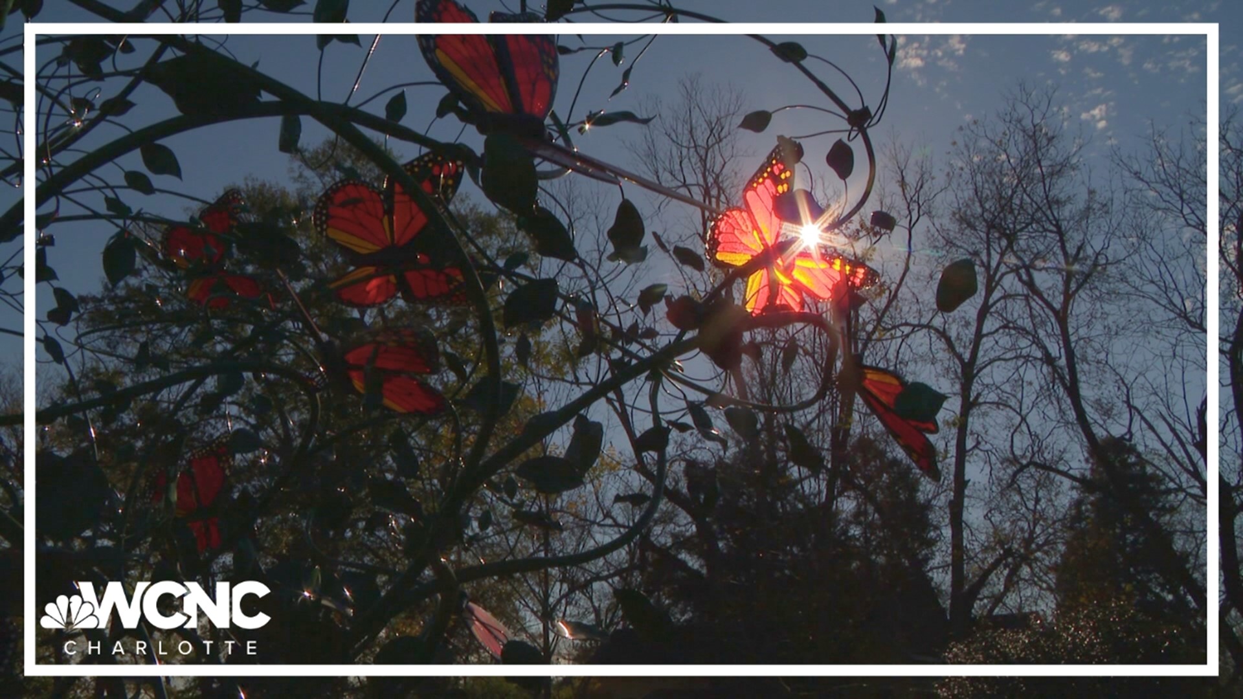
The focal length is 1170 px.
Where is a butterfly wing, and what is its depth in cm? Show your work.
Pixel: (896, 424)
Endpoints: (864, 367), (940, 479)
Span in pixels = sqrt((940 - 864)^2 + (479 - 367)^2) = 135 px
Actual span: about 20.1 cm
Depth = focal length * actual span / span in pixels = 1170 * 20.1 / 135 = 174.2 cm
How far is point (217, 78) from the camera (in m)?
1.504
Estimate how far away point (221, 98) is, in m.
1.512
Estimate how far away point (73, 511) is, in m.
1.558
